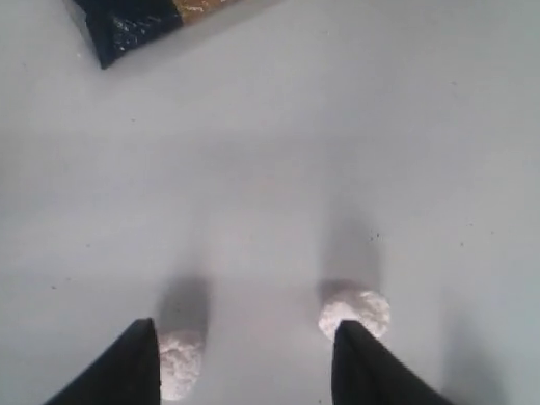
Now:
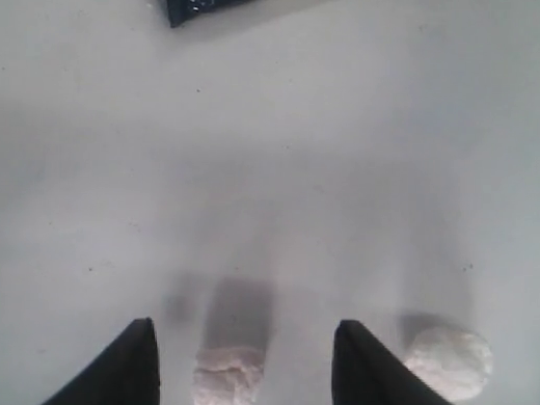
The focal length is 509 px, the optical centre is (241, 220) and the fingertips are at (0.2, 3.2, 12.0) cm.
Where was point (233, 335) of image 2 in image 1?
[176, 322]
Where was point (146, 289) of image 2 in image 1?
[104, 294]
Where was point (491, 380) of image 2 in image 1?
[390, 327]
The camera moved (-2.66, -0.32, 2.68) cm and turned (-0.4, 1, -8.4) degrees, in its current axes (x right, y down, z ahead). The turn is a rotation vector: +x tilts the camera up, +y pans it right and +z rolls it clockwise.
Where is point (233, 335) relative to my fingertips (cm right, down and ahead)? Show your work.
Match in image 1: (176, 322)
Lens distortion: small
With the camera's turn undone = (176, 322) rotated by (0.4, -1, 8.4) degrees = (153, 307)
Disparity in x = 153 − 233 = -80 px
Pixels from centre = 153 − 241 = -88 px
Depth = (focal length × move right − pixels from centre × move ahead) / disparity = (509 × (-2.66) − (-88) × 2.68) / (-80) = (-1353.94 − (-235.84)) / (-80) = -1118.1 / (-80) = 14.0 cm
Right of the camera = (x − centre x) × depth / focal length = (233 − 241) × 14.0 / 509 = -0.2 cm
Down from the camera = (y − centre y) × depth / focal length = (335 − 220) × 14.0 / 509 = 3.2 cm
Offset = (right, down, depth) − fingertips = (-0.2, 3.2, 14.0) − (0.2, 3.2, 12.0) = (-0.4, 0.0, 2.0) cm
Between the fingers? no
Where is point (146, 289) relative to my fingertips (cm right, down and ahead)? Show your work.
Match in image 1: (104, 294)
Lens distortion: small
With the camera's turn undone = (104, 294) rotated by (0.4, -1, 8.4) degrees = (85, 269)
Disparity in x = 85 − 146 = -61 px
Pixels from centre = 85 − 241 = -156 px
Depth = (focal length × move right − pixels from centre × move ahead) / disparity = (509 × (-2.66) − (-156) × 2.68) / (-61) = (-1353.94 − (-418.08)) / (-61) = -935.86 / (-61) = 15.3 cm
Right of the camera = (x − centre x) × depth / focal length = (146 − 241) × 15.3 / 509 = -2.9 cm
Down from the camera = (y − centre y) × depth / focal length = (289 − 220) × 15.3 / 509 = 2.1 cm
Offset = (right, down, depth) − fingertips = (-2.9, 2.1, 15.3) − (0.2, 3.2, 12.0) = (-3.1, -1.1, 3.3) cm
Between the fingers? no
